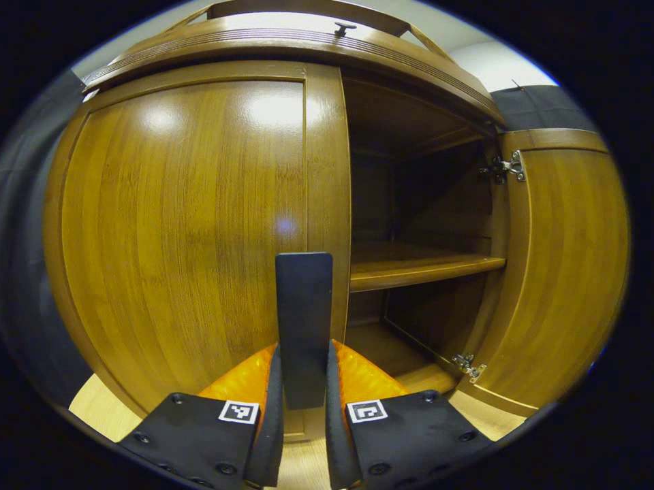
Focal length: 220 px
Find the depth of the wooden shelf at (411,266). Use mm. A rough figure will do.
208 mm

Find the depth of the point at (231,194). Use mm. A rough figure will do.
125 mm

Find the depth of the point at (353,310). Use mm. A rough figure will do.
532 mm

Find the depth of the point at (410,262). Use mm. A rough figure will do.
233 mm

Find the depth of the point at (124,271). Use mm. A rough figure will do.
103 mm

Find the depth of the point at (202,268). Use mm. A rough figure will do.
124 mm

